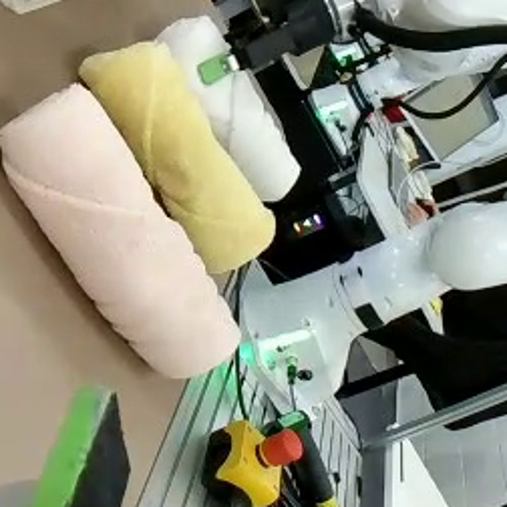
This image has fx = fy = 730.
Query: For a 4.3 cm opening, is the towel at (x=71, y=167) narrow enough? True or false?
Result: False
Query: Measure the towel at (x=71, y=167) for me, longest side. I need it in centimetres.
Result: 21.2
